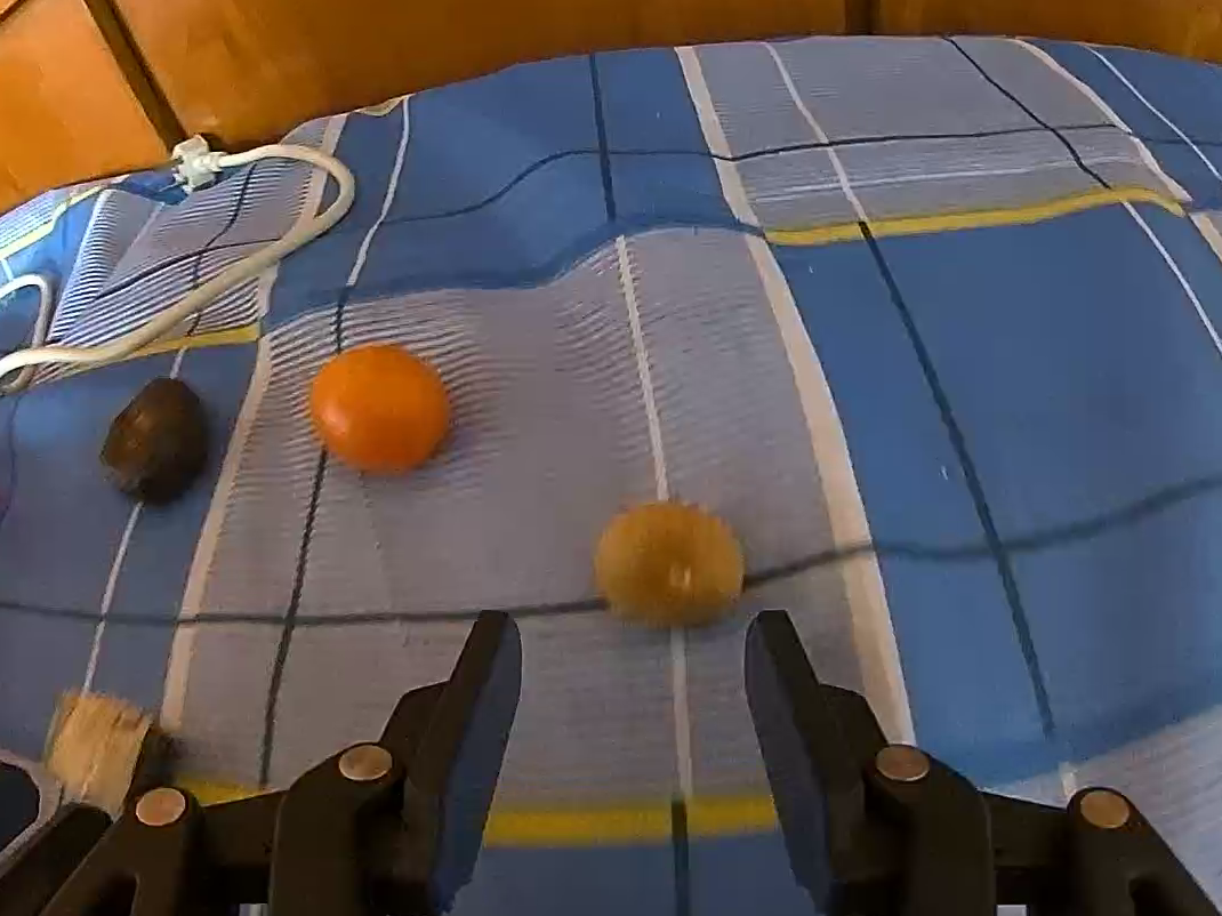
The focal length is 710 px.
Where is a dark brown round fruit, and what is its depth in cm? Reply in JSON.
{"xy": [153, 439], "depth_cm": 17.7}
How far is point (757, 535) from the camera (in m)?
0.14
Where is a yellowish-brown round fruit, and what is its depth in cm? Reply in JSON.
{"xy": [670, 564], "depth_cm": 12.7}
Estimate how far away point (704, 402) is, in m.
0.17
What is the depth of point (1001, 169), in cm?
20.5
